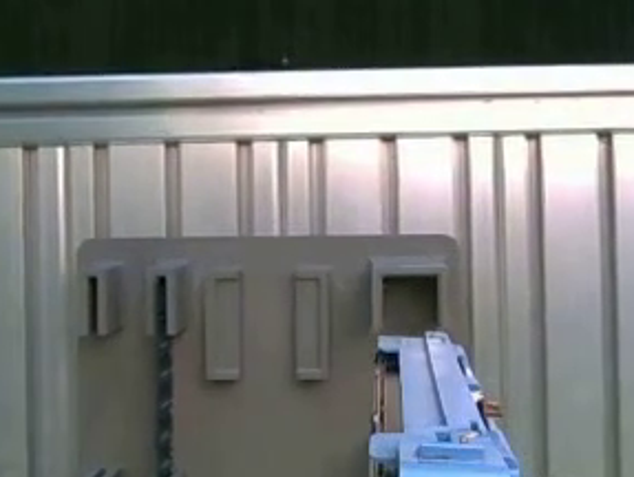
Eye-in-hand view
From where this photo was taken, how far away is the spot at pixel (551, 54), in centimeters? 124.1 centimetres
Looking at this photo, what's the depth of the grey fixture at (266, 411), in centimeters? 47.9 centimetres
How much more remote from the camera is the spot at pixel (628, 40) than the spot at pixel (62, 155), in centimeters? 74.3 centimetres
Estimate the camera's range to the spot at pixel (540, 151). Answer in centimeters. 47.4 centimetres
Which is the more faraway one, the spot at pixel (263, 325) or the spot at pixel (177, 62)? The spot at pixel (177, 62)
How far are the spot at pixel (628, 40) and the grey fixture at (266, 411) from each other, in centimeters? 97.3 centimetres
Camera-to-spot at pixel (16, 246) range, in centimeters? 49.3 centimetres
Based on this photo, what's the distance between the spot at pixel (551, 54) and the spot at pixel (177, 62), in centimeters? 54.3 centimetres
